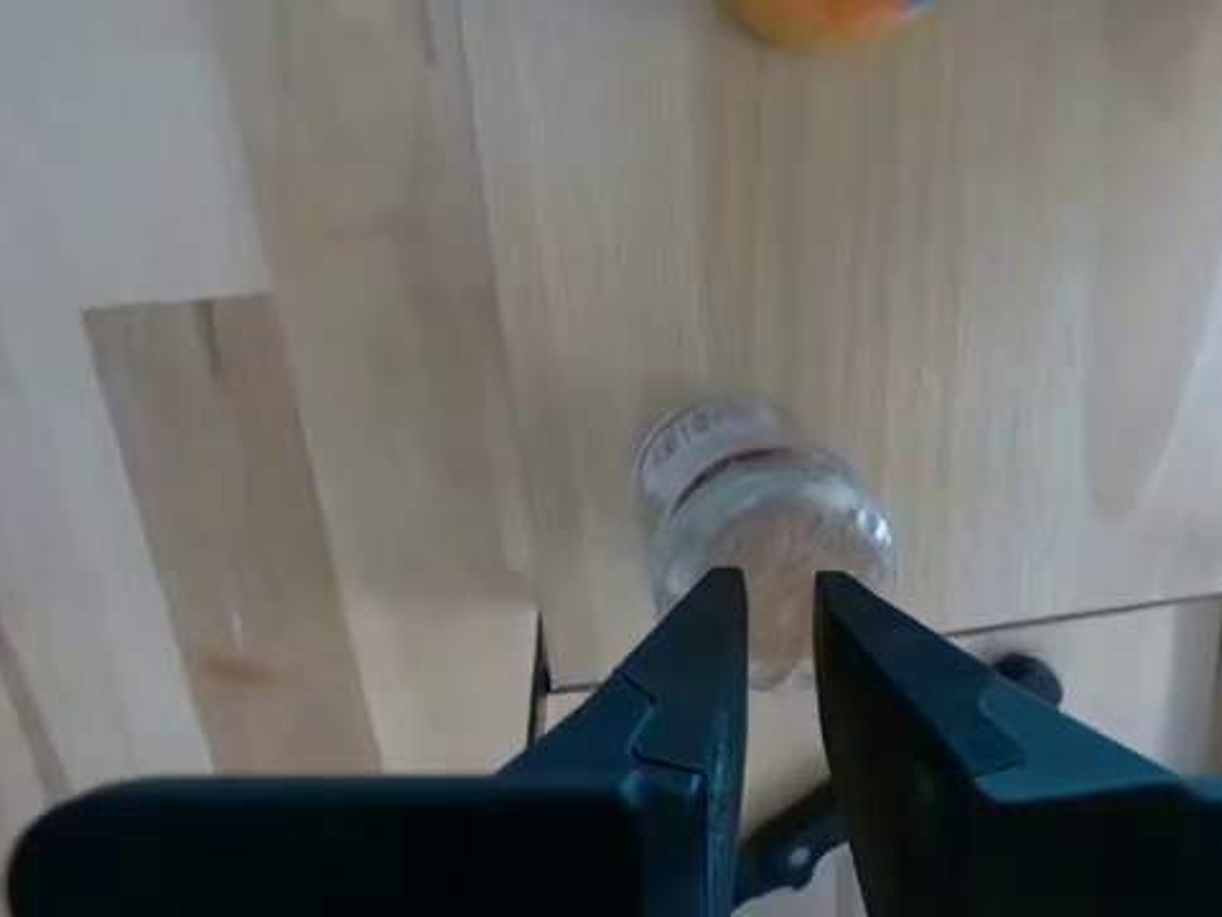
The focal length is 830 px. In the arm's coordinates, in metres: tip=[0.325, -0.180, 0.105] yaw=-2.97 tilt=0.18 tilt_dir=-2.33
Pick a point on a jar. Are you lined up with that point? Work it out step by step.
Jar: at (754, 500)
Going straight down, the gripper lands at: (752, 548)
Gap right in the image ~ 0.001 m
Gap up in the image ~ 0.007 m
Image right, in the arm's axes = (cos(yaw), sin(yaw)) = (cos(-2.97), sin(-2.97)) = (-0.985, -0.171)
Image up, in the arm's axes = (-sin(yaw), cos(yaw)) = (0.171, -0.985)
Move = gap right * image right + gap up * image up = 0.001 * (-0.985, -0.171) + 0.007 * (0.171, -0.985) = (0.000, -0.007) m
Target = tip + move = (0.325, -0.180) + (0.000, -0.007) = (0.325, -0.187) m
Distance to move = sqrt(0.000**2 + (-0.007)**2) = 0.007 m
Lined up (within 0.02 m)? 0.007 < 0.02, so yes
